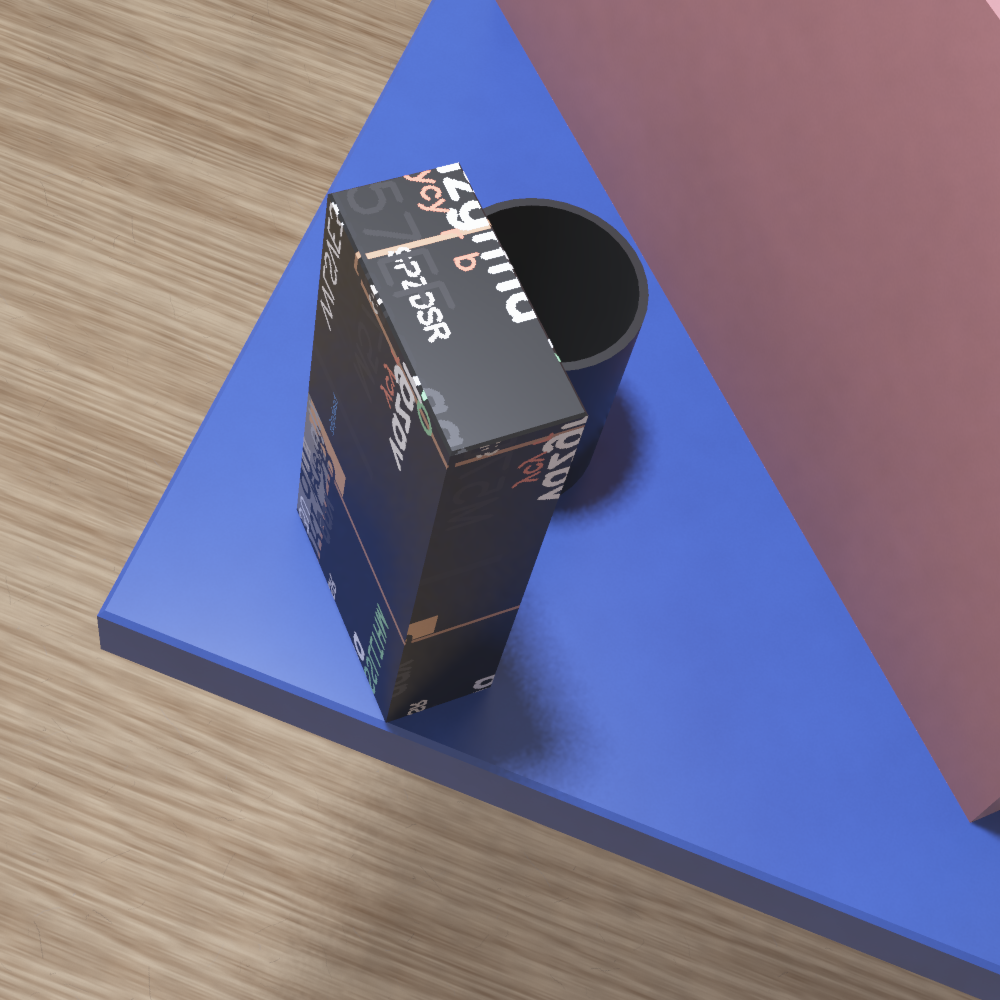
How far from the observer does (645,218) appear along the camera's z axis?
660 mm

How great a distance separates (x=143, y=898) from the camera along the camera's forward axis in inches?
57.56

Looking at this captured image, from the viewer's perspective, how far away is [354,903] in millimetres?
1486

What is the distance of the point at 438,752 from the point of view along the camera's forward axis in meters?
0.563

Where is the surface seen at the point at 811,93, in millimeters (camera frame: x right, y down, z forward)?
(94, -123, 532)

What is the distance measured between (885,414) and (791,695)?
0.339 feet

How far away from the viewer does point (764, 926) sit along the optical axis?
5.018 feet

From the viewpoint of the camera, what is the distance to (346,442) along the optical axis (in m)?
0.506

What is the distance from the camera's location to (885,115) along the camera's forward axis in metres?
0.501

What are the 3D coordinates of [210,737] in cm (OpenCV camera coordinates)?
(-25.3, 20.8, 153.9)

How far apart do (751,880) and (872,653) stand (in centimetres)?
9.3

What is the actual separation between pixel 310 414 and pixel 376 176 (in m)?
0.166

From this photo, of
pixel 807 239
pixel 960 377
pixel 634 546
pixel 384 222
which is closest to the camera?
pixel 384 222

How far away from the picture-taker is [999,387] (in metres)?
0.490

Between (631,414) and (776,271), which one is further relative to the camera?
(631,414)

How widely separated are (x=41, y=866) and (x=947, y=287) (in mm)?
1149

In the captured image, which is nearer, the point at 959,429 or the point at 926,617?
the point at 959,429
